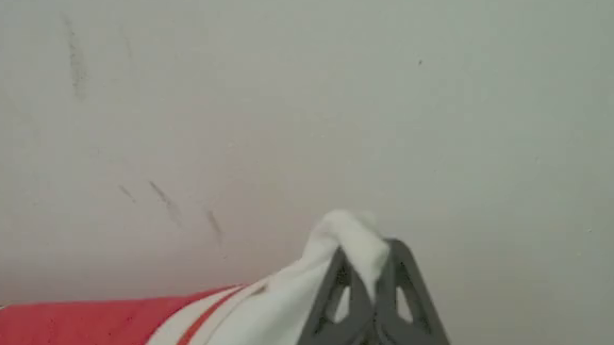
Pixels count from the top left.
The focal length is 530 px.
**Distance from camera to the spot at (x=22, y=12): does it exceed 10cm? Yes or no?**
Yes

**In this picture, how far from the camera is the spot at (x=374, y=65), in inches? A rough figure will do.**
6in

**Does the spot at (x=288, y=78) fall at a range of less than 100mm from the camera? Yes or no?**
No

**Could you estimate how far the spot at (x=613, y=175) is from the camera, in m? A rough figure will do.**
0.15m

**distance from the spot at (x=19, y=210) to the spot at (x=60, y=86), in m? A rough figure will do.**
0.06m

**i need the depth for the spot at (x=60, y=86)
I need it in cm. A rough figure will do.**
18cm

